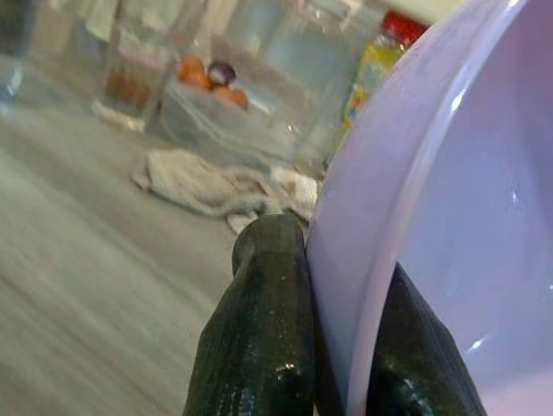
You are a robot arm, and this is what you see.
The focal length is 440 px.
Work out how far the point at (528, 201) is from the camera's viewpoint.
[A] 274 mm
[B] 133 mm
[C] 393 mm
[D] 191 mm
B

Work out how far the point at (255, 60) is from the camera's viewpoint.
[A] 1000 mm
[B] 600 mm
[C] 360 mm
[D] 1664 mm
B

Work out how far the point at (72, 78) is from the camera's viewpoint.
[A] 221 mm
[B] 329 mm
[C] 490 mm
C

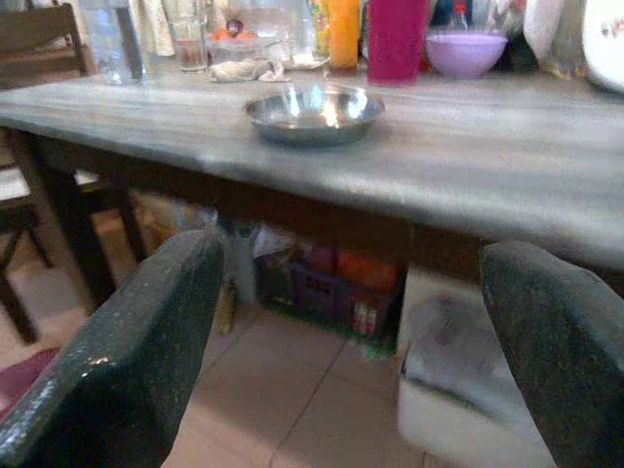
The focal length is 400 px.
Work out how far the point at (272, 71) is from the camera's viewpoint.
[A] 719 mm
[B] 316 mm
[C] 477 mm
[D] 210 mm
A

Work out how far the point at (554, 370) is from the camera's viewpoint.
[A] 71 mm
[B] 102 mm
A

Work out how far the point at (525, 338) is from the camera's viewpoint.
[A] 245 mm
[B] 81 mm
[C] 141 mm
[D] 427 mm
B

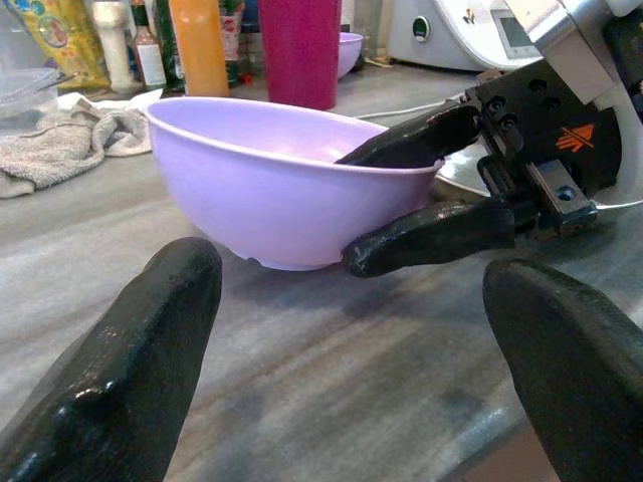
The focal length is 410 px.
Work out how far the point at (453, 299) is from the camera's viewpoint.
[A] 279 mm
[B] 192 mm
B

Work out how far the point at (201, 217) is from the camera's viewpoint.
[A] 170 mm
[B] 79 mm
A

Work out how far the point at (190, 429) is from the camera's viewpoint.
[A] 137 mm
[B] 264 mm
A

